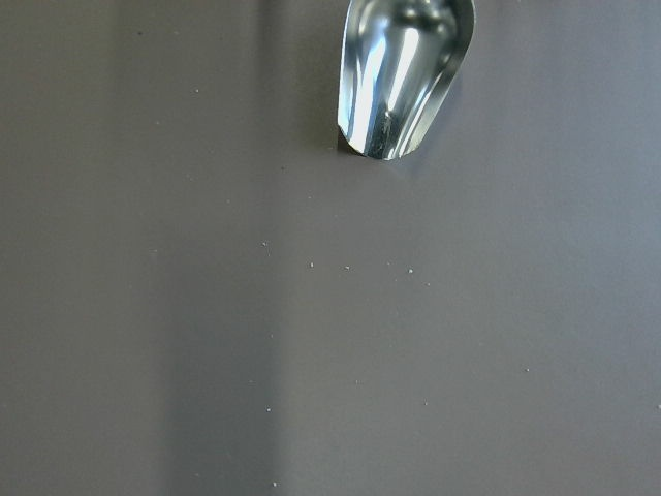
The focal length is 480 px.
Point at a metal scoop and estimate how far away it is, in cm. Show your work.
Position in the image: (405, 49)
Edges: (340, 73), (451, 81)
Span in the image = √((451 − 340)² + (81 − 73)²) = 111 px
Real span ≈ 8.6 cm
Distance from the camera = focal length × real span ÷ span in the image = 480 × 8.6 ÷ 111 = 37.2 cm
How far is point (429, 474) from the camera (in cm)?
37.9
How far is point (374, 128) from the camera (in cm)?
38.3
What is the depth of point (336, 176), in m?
0.396
